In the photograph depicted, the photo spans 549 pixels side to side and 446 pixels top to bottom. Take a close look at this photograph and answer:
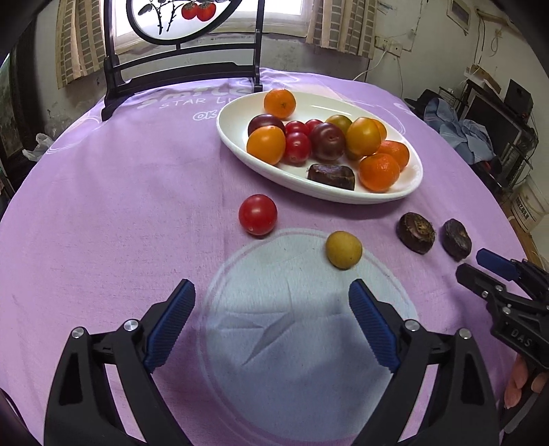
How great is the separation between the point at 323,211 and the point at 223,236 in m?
0.087

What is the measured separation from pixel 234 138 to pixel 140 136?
15.2 cm

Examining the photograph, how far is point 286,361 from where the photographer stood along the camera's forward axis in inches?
4.19

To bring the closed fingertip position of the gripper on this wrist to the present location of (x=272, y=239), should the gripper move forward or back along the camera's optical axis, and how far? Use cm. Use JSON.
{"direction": "forward", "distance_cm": 2.8}

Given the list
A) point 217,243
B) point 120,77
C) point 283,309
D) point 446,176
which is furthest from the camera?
point 120,77

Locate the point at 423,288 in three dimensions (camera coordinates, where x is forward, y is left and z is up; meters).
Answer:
(0.139, -0.129, -0.053)

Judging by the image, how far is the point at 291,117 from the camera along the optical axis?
0.282 metres

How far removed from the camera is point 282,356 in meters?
0.108

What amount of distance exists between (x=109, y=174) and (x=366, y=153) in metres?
0.287

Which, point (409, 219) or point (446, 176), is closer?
point (409, 219)

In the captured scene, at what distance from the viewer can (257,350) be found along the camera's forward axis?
0.358 feet

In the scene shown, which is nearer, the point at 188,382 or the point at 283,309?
the point at 188,382

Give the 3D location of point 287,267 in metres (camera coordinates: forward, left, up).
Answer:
(0.146, -0.011, -0.029)

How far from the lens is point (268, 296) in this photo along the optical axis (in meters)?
0.132

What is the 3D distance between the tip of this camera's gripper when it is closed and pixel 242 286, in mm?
20

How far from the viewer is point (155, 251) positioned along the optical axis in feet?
0.468

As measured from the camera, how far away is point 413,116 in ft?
1.275

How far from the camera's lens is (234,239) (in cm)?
15.6

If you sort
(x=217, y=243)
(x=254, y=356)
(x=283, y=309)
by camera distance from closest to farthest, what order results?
(x=254, y=356) → (x=283, y=309) → (x=217, y=243)

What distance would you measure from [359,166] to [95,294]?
0.259m

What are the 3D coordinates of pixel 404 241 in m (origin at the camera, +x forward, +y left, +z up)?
(0.161, -0.119, -0.013)

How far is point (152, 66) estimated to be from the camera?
2.303 feet

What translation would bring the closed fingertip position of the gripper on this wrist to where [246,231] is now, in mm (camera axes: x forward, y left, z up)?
(21, 18, 31)

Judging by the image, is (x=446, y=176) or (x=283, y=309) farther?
(x=446, y=176)

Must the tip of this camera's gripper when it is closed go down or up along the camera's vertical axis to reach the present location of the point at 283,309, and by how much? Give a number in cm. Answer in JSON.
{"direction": "down", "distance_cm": 1.9}

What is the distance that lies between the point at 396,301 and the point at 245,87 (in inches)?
18.12

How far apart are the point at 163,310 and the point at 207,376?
5.2 cm
